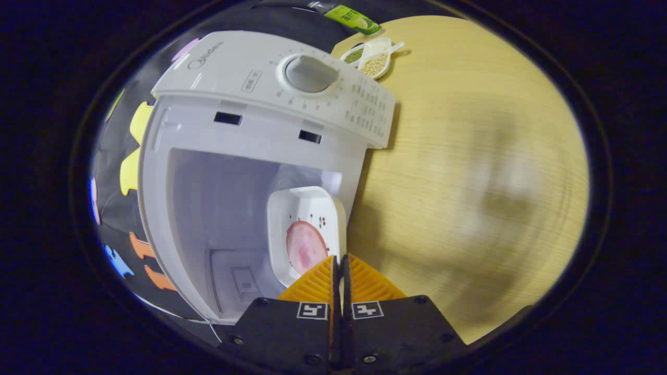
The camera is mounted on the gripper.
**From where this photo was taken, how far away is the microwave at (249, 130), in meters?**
0.109

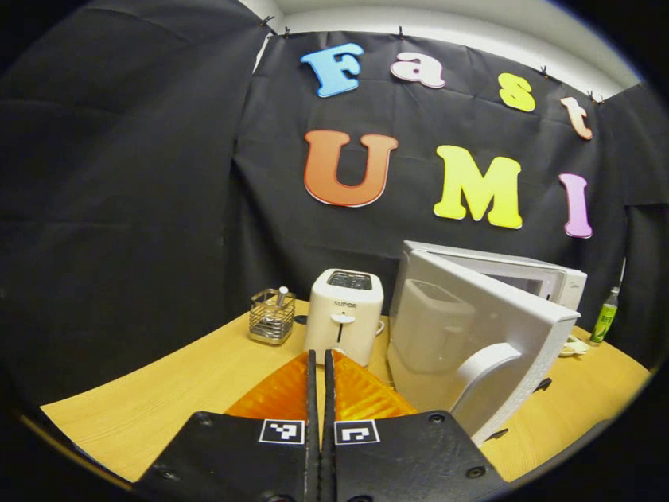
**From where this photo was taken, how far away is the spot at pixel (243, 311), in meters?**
0.850

